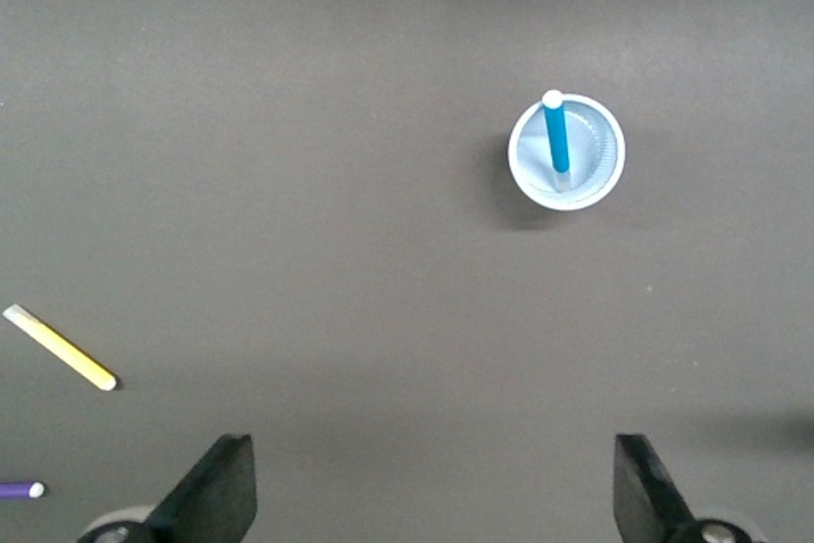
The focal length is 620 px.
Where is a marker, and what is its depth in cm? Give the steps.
Location: (16, 315)
Endpoints: (8, 308), (115, 388)
Size in pixels = sqrt((115 - 8)**2 + (388 - 308)**2) = 134 px
Real size ~ 13.7 cm
Depth = focal length * real size / size in pixels = 620 * 13.7 / 134 = 63.4 cm
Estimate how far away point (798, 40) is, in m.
0.552
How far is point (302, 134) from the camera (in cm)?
58.9
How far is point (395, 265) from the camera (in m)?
0.598
